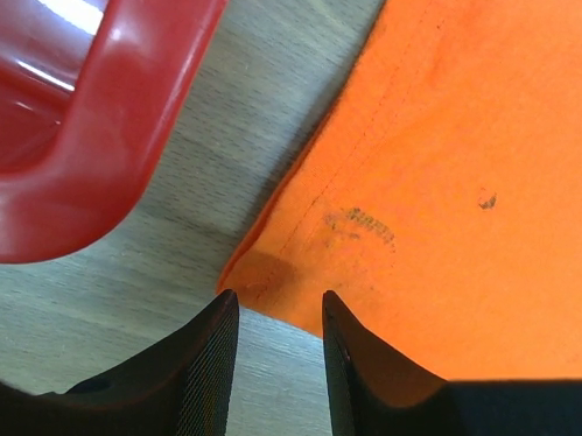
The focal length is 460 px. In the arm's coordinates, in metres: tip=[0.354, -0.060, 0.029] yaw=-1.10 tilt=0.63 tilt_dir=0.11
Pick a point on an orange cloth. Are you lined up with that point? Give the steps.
Orange cloth: pixel (476, 192)
Where the gripper would land if lowered straight down: (271, 290)
Gap right in the picture ≈ 0.078 m
Gap up in the picture ≈ 0.030 m
Picture right, in the arm's axes = (cos(yaw), sin(yaw)) = (cos(-1.10), sin(-1.10)) = (0.454, -0.891)
Picture up, in the arm's axes = (-sin(yaw), cos(yaw)) = (0.891, 0.454)
Move = gap right · picture right + gap up · picture up = 0.078 · (0.454, -0.891) + 0.030 · (0.891, 0.454) = (0.062, -0.056) m
Goal = tip + move = (0.354, -0.060) + (0.062, -0.056) = (0.416, -0.116) m
Length of the move = √(0.062² + (-0.056)²) = 0.084 m
Lined up (within 0.02 m)? 0.084 ≥ 0.02, so no
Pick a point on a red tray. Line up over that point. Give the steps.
Red tray: pixel (58, 63)
Where the gripper would land if lowered straight down: (271, 290)
Gap right in the picture ≈ -0.057 m
Gap up in the picture ≈ 0.073 m
Picture right, in the arm's axes = (cos(yaw), sin(yaw)) = (cos(-1.10), sin(-1.10)) = (0.454, -0.891)
Picture up, in the arm's axes = (-sin(yaw), cos(yaw)) = (0.891, 0.454)
Move = gap right · picture right + gap up · picture up = -0.057 · (0.454, -0.891) + 0.073 · (0.891, 0.454) = (0.039, 0.084) m
Goal = tip + move = (0.354, -0.060) + (0.039, 0.084) = (0.393, 0.024) m
Length of the move = √(0.039² + 0.084²) = 0.093 m
Lined up before moving (within 0.02 m)? 0.093 ≥ 0.02, so no
